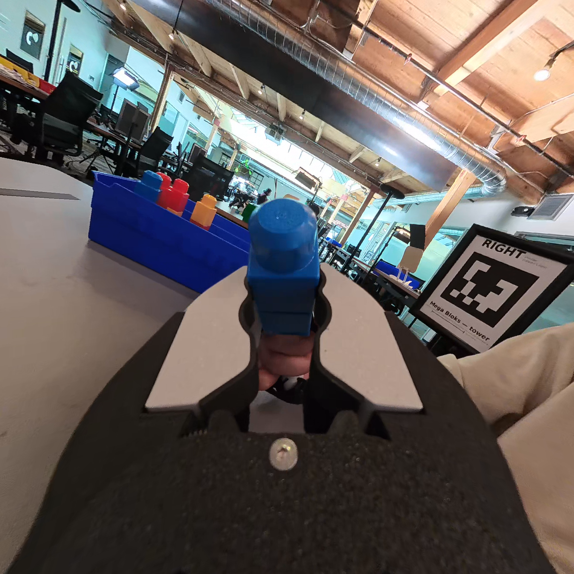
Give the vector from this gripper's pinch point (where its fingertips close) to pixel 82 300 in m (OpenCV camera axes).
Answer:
(-0.218, 0.024, 0.114)

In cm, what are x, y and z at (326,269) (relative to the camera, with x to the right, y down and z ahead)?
(2.0, -0.9, 12.1)

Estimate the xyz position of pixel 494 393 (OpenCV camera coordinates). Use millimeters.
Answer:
(331, 170, 384)

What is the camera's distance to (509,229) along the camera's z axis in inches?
155.97

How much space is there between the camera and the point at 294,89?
3638mm

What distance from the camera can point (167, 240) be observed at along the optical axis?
1.201ft

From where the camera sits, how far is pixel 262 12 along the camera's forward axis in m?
2.881

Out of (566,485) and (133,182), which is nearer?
(566,485)

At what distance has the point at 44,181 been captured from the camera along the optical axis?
50.3 centimetres

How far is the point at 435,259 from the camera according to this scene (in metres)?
4.896

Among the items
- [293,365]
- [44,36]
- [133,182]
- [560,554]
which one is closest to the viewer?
[293,365]

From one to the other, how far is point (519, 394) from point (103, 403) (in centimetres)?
51.7

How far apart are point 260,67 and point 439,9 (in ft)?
7.450

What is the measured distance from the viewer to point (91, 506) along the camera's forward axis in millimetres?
42

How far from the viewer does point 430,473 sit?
47 mm

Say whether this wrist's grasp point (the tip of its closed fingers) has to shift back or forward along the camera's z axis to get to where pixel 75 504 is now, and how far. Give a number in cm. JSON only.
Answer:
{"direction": "back", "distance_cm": 9.8}

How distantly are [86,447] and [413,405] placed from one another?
0.254 feet

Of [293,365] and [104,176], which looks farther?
[104,176]

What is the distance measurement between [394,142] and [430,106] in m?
0.580

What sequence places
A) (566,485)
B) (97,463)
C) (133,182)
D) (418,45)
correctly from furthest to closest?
1. (418,45)
2. (133,182)
3. (566,485)
4. (97,463)

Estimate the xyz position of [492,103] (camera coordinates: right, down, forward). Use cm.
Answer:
(270.0, -240.2, 315.8)

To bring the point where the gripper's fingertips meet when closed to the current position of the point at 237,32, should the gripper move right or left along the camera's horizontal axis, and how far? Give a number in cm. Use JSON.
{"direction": "left", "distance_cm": 68.0}

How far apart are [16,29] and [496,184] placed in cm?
804.4

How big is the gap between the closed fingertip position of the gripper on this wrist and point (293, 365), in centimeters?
10.2

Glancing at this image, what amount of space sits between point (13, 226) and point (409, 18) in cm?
419.9

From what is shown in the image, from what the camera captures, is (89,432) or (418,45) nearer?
(89,432)

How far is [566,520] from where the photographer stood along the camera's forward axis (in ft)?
0.815
